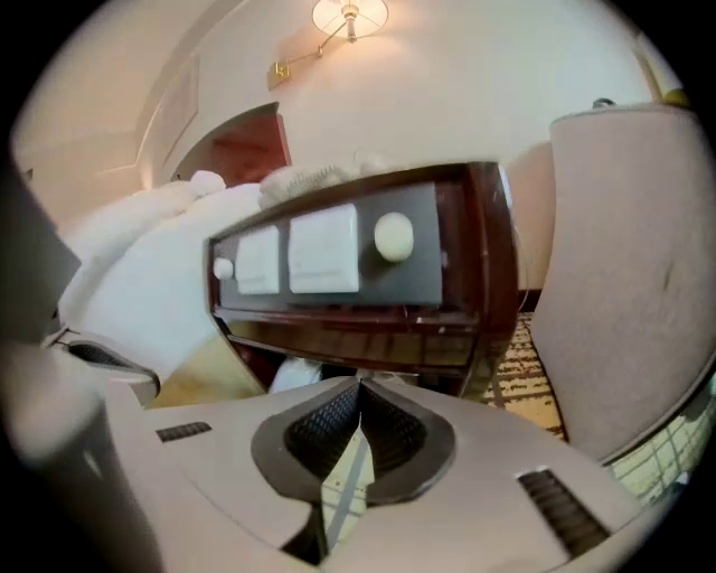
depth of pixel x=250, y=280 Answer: around 22.9 cm
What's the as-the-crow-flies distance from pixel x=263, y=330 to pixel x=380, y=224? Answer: around 24.5 cm
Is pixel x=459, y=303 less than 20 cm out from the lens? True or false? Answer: true
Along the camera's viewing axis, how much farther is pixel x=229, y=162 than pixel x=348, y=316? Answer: around 42.6 cm
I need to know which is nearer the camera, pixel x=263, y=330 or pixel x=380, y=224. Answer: pixel x=380, y=224
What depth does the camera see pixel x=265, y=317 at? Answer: around 23.1 cm
